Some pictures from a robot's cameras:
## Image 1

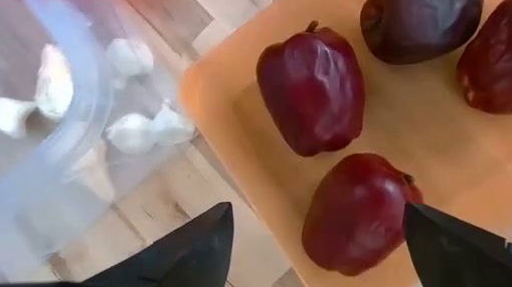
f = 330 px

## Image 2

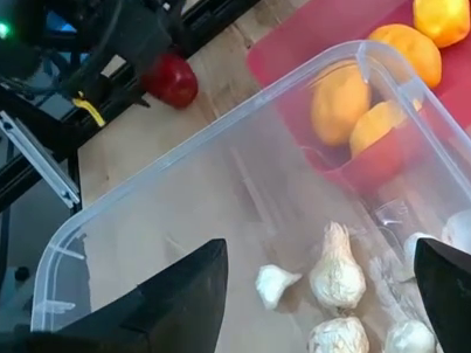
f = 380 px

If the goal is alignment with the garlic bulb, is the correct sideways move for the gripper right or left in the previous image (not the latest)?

left

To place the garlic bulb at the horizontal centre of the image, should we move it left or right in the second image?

left

